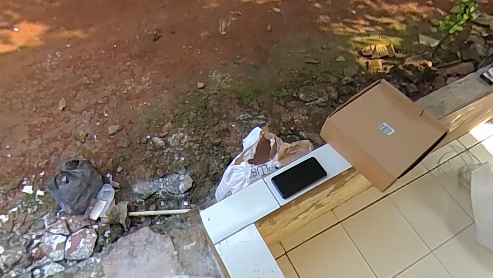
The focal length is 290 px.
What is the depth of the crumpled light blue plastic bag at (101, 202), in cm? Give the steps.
Opposite edges: (112, 186), (89, 218)
Actual size ≈ 20.6 cm
Size in the image = √((112 − 89)² + (218 − 186)²) = 39 px
Distance = focal length × actual size ÷ size in the image = 290 × 20.6 ÷ 39 = 153.2 cm
